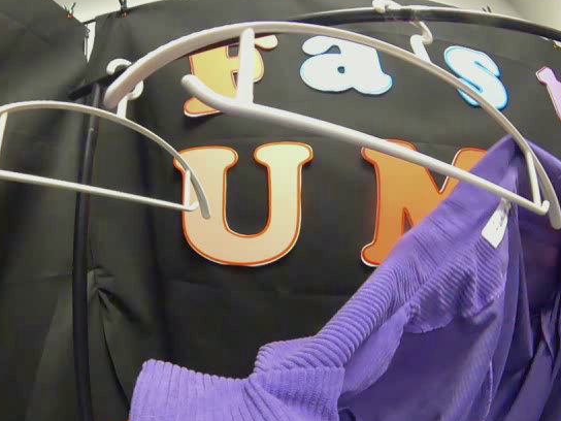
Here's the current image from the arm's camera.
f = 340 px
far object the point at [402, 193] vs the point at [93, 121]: the point at [402, 193]
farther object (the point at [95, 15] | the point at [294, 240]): the point at [95, 15]
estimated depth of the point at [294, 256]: 72.1 cm
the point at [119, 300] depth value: 72.5 cm
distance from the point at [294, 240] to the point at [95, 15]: 111.4 cm
